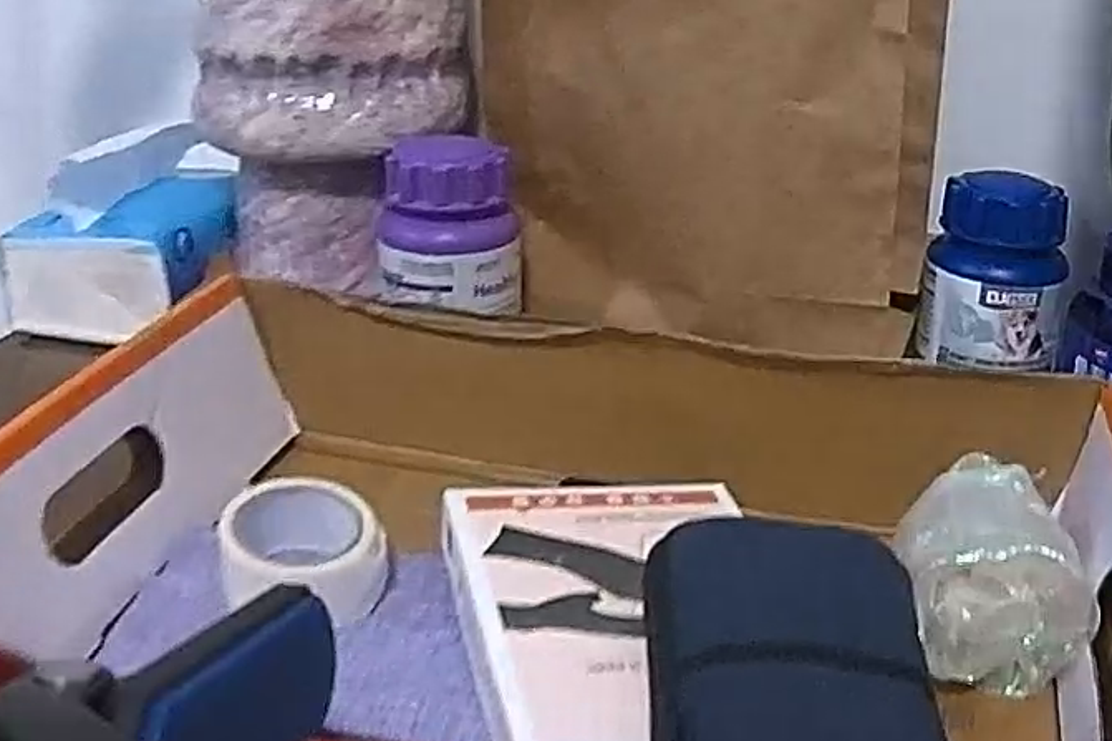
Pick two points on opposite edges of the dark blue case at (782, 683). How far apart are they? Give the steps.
True size ≈ 6.8 cm
Edge pixels: (651, 687), (931, 680)
Size in pixels = √((931 - 651)² + (687 - 680)²) = 280 px
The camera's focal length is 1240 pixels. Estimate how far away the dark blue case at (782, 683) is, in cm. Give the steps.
Depth = focal length · true size / size in pixels = 1240 · 6.8 / 280 = 30.1 cm
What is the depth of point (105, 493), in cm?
37.0
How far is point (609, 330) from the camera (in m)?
0.43
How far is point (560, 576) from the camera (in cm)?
34.9
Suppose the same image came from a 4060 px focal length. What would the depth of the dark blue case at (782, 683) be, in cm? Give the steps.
Depth = focal length · true size / size in pixels = 4060 · 6.8 / 280 = 98.6 cm
